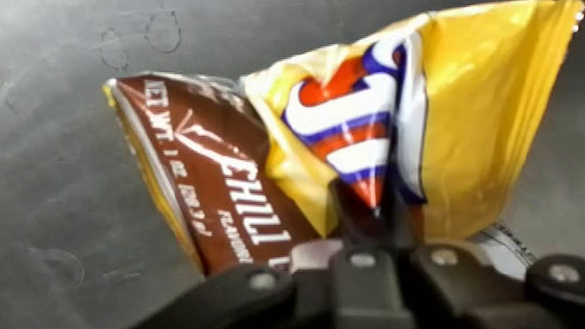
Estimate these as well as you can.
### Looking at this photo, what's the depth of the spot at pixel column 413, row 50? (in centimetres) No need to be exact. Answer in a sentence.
The spot at pixel column 413, row 50 is at a depth of 15 cm.

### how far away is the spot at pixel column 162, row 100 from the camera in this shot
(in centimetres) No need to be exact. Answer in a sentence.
The spot at pixel column 162, row 100 sits 17 cm from the camera.

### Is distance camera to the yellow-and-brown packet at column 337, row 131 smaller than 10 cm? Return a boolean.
false

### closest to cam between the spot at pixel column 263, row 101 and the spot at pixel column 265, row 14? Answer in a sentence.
Of the spot at pixel column 263, row 101 and the spot at pixel column 265, row 14, the camera is closer to the spot at pixel column 263, row 101.

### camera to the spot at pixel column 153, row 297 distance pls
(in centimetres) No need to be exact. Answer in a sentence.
The distance from the camera to the spot at pixel column 153, row 297 is 34 cm.

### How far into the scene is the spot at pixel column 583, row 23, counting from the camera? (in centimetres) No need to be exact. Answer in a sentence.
Seen from the camera, the spot at pixel column 583, row 23 lies at a depth of 29 cm.

